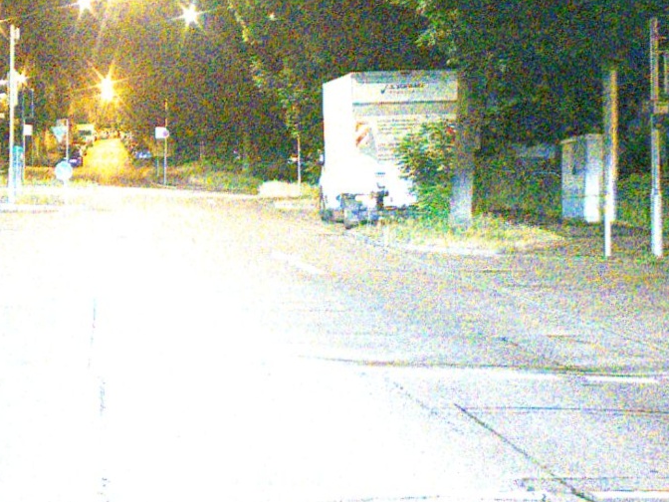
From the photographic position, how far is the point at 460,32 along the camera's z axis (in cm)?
2750

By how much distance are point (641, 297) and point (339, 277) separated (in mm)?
4234

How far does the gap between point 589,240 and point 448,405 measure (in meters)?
17.8

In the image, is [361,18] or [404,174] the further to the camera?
[361,18]

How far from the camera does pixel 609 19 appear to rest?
26.2 meters

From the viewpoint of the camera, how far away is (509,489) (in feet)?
25.3

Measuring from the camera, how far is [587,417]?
9.85m

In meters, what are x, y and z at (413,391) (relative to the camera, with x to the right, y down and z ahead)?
(0.51, 0.88, 10.82)

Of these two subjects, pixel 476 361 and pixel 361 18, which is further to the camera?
pixel 361 18

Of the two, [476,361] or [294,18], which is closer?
[476,361]

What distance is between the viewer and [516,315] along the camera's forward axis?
16230 millimetres

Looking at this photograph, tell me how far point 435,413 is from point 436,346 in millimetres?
3680

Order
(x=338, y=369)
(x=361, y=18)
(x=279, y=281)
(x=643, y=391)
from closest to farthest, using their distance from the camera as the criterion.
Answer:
(x=643, y=391) < (x=338, y=369) < (x=279, y=281) < (x=361, y=18)

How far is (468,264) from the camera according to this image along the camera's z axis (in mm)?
23187

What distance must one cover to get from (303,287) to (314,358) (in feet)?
21.9

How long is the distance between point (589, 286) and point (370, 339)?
20.1 feet

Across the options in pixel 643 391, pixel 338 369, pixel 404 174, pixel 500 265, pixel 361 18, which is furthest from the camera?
pixel 361 18

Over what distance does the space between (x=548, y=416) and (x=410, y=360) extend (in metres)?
2.71

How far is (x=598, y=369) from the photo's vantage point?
12260 millimetres

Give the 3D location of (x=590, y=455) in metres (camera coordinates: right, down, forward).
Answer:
(1.31, 1.00, 8.57)

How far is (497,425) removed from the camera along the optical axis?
950 centimetres

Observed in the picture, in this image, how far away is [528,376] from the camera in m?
11.7

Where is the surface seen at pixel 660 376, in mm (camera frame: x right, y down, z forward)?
(2304, 844, 11913)
